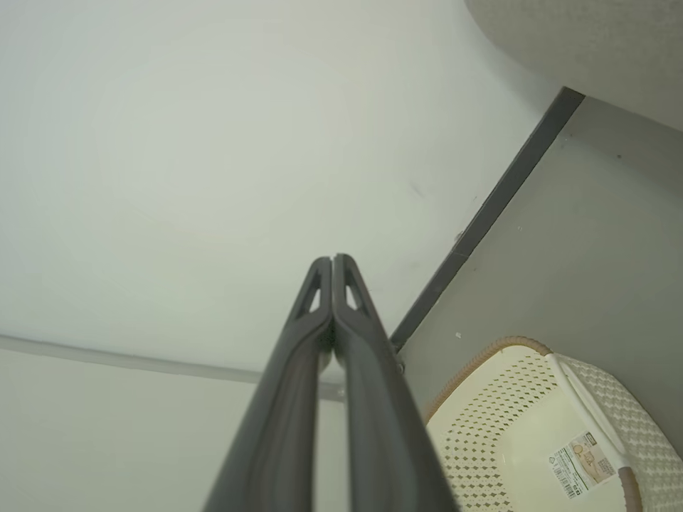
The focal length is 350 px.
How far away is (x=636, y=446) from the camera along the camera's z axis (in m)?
0.329

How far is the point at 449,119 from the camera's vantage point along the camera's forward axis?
1.846ft

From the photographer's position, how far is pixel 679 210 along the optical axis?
1.418ft

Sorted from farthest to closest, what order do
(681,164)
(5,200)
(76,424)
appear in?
(76,424) → (5,200) → (681,164)

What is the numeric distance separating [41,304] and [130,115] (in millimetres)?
472

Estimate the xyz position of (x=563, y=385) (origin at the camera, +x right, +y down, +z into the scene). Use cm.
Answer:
(21.7, 12.7, 35.9)

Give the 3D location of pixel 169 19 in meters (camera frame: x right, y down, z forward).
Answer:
(-0.215, -0.298, 0.419)

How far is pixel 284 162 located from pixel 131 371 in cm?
61.0

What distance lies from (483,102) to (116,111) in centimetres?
54.4

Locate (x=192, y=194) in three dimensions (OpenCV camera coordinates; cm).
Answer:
(-25.0, -10.4, 57.4)

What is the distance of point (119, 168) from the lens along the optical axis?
52.8 cm

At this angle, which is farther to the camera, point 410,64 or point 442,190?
point 442,190

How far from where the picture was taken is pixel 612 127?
52.4 centimetres

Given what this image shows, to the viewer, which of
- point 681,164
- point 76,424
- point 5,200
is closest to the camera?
point 681,164

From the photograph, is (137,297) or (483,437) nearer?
(483,437)

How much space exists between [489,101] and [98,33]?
1.816ft

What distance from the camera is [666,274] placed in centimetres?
43.3

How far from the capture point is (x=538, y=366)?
1.558 feet

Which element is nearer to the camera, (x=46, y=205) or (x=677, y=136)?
(x=677, y=136)

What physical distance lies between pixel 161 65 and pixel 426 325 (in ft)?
2.347

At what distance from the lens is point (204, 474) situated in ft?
2.246

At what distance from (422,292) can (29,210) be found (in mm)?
764

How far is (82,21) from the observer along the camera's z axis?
403mm
